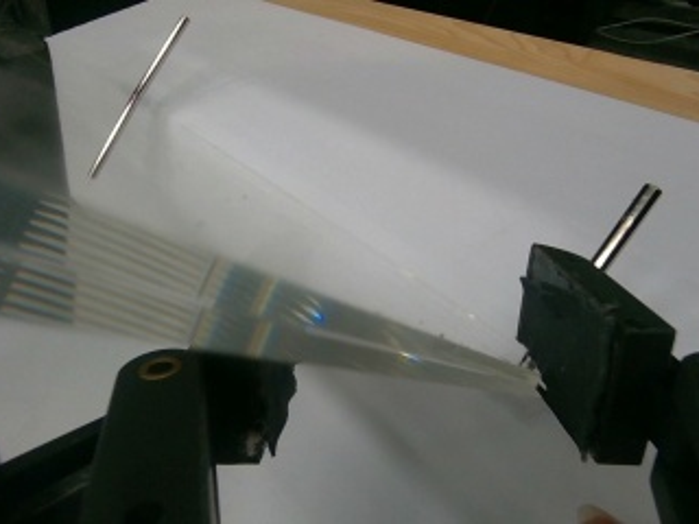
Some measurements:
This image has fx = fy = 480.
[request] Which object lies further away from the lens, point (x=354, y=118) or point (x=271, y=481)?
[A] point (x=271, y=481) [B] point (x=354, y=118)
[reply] B
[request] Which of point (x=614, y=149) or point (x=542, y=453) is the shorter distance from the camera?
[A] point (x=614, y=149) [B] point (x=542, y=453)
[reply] B
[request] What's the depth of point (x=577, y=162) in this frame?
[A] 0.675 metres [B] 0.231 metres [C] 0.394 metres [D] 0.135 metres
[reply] B
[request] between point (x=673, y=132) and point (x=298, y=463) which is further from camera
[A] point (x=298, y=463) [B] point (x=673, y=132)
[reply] B
